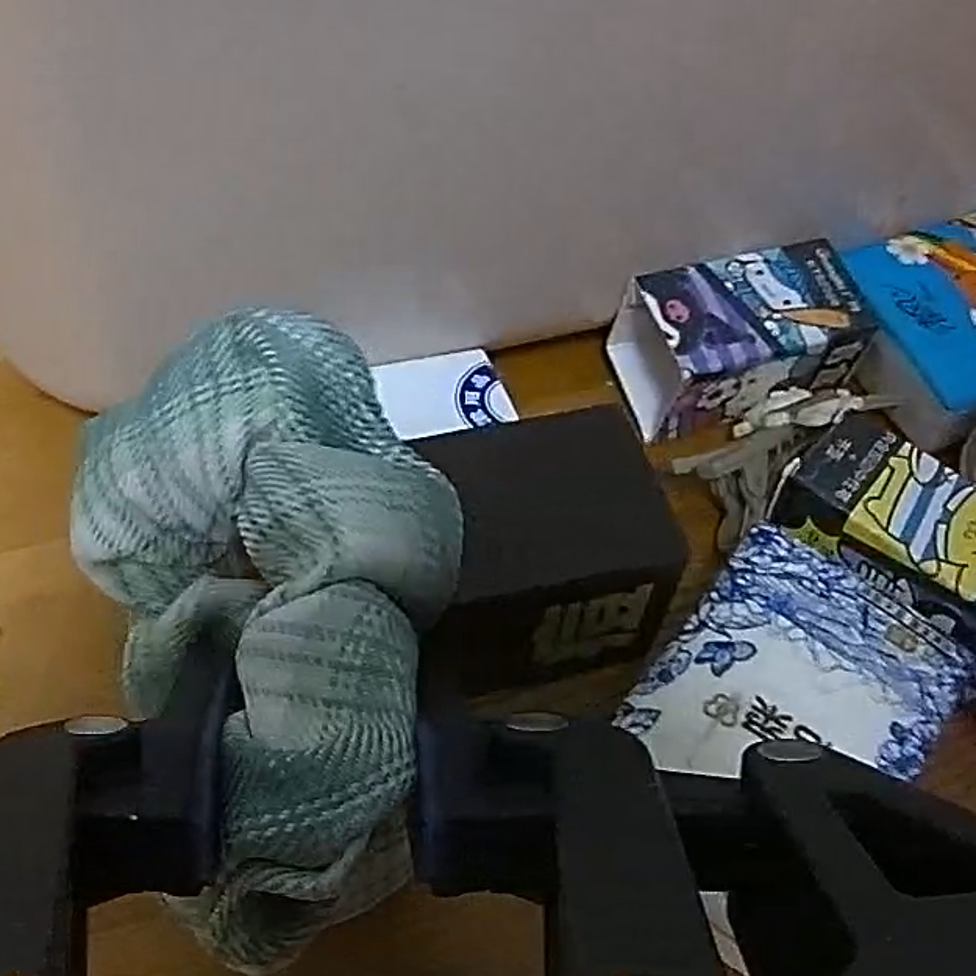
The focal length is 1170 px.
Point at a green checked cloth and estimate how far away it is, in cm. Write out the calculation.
Location: (261, 450)
Opposite edges: (207, 325), (373, 902)
Apparent size = √((373 − 207)² + (902 − 325)²) = 600 px
Actual size ≈ 7.6 cm
Depth = focal length × actual size ÷ apparent size = 1170 × 7.6 ÷ 600 = 14.8 cm
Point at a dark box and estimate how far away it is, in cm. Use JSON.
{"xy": [573, 542], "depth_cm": 17.1}
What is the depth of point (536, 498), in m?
0.176
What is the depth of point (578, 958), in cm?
6.6
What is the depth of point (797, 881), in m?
0.077
